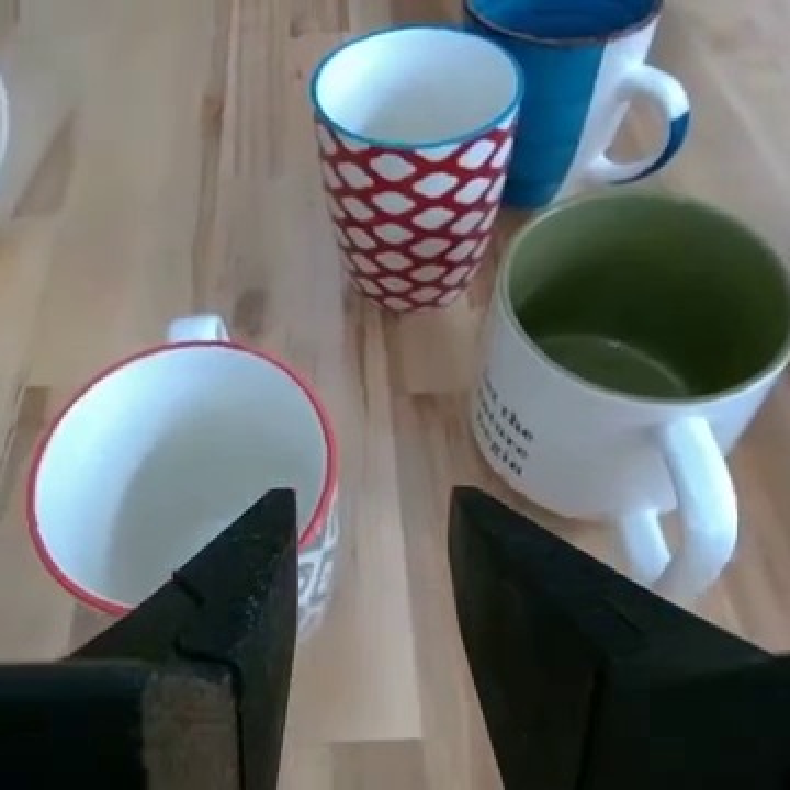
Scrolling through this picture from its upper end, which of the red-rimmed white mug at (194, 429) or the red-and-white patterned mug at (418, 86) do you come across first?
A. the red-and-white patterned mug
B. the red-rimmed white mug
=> A
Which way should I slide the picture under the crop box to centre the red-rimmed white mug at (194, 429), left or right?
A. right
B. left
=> A
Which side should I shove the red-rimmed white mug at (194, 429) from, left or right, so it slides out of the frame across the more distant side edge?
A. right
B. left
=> B
